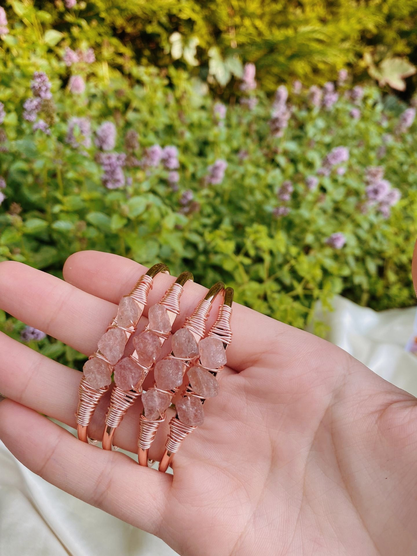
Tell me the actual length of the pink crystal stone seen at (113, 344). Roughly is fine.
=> 1 centimeter
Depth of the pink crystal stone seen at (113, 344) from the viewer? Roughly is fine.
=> 16 centimeters
